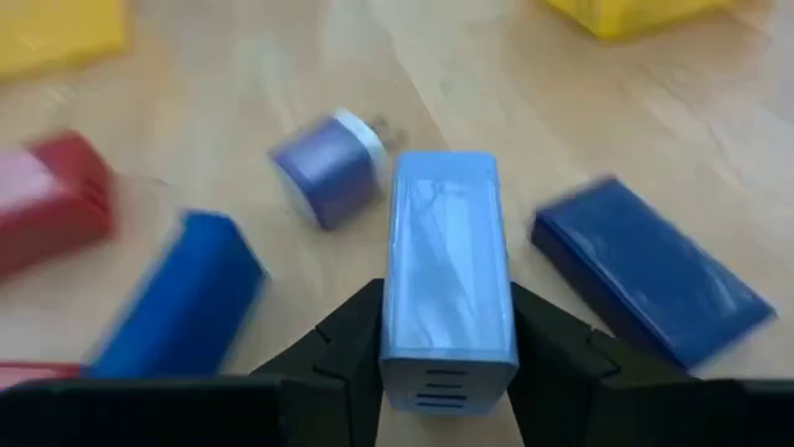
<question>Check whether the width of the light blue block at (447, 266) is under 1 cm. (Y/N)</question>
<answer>N</answer>
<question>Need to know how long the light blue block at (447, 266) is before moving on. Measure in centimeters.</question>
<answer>6.3</answer>
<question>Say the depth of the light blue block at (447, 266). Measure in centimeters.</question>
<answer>8.2</answer>
